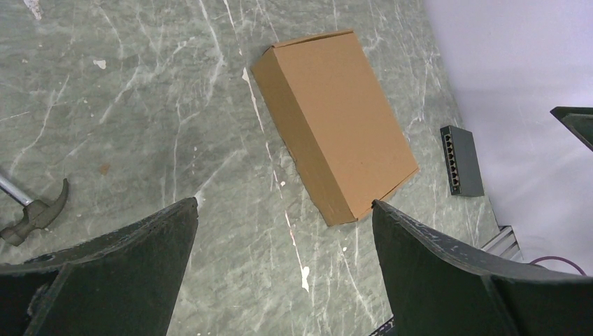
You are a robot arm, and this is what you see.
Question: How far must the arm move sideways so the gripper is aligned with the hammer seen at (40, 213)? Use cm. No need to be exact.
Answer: left 22

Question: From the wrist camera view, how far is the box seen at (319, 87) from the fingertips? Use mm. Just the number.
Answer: 309

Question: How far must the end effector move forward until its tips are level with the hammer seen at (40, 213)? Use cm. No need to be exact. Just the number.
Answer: 5

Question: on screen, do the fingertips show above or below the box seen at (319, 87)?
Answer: below

